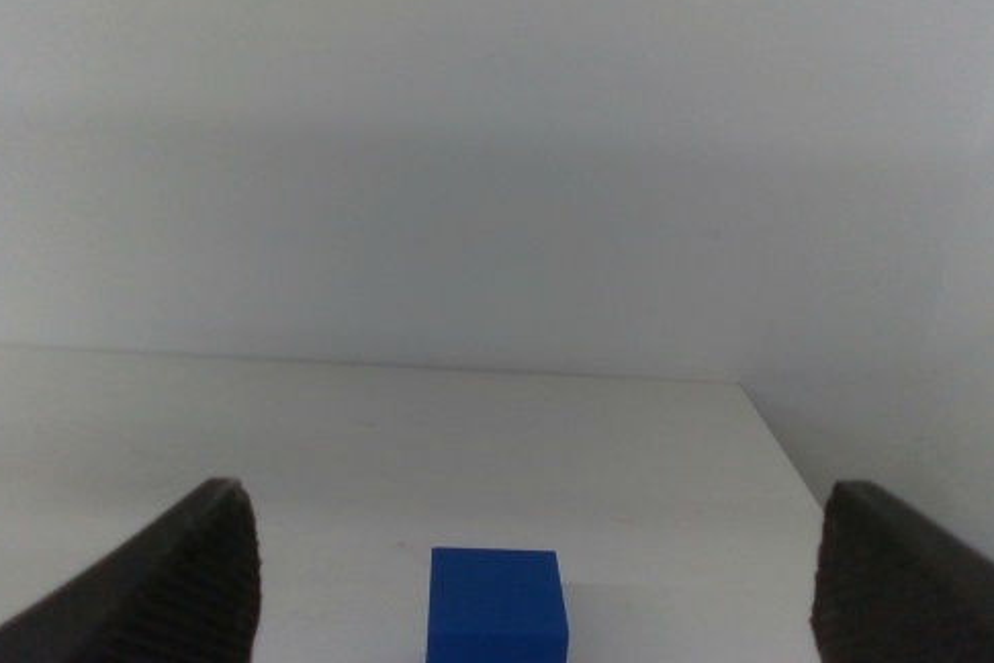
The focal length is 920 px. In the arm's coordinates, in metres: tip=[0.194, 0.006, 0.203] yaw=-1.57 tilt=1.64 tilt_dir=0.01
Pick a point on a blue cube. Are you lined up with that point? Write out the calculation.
Blue cube: at (498, 619)
Going straight down, the gripper lands: below the image
Error right in the image ≈ 0.005 m
Error up in the image ≈ 0.182 m
Image right, in the arm's axes = (cos(yaw), sin(yaw)) = (cos(-1.57), sin(-1.57)) = (0.001, -1.000)
Image up, in the arm's axes = (-sin(yaw), cos(yaw)) = (1.000, 0.001)
Move = error right × image right + error up × image up = 0.005 × (0.001, -1.000) + 0.182 × (1.000, 0.001) = (0.182, -0.005) m
Target = tip + move = (0.194, 0.006) + (0.182, -0.005) = (0.376, 0.001) m
Distance to move = √(0.182² + (-0.005)²) = 0.182 m
Lined up (within 0.02 m)? 0.182 ≥ 0.02, so no
